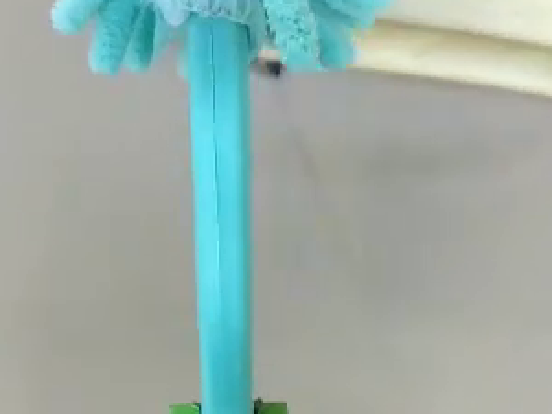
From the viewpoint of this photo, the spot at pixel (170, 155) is 53.7 cm away.
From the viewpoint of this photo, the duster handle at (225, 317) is 11.5 cm away.
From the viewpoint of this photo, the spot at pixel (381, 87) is 51.6 cm away.
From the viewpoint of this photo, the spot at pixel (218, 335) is 11.5 cm away.
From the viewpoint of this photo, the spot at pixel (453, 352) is 54.0 cm away.
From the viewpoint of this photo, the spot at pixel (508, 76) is 35.1 cm away.
